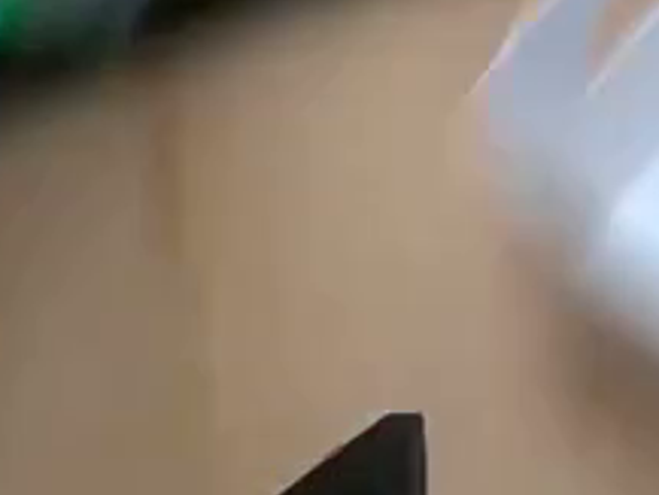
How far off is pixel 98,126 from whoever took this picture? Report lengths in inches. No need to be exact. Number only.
13

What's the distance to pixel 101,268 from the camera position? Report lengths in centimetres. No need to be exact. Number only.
31

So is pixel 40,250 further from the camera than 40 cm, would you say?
No

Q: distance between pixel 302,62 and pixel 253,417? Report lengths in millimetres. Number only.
122

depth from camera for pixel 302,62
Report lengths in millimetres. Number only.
325

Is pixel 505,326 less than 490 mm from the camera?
Yes

